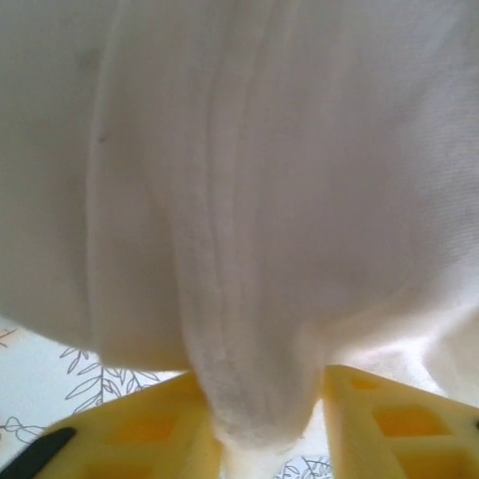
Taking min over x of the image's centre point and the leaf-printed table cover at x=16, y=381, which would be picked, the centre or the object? the object
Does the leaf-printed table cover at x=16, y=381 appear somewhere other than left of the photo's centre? no
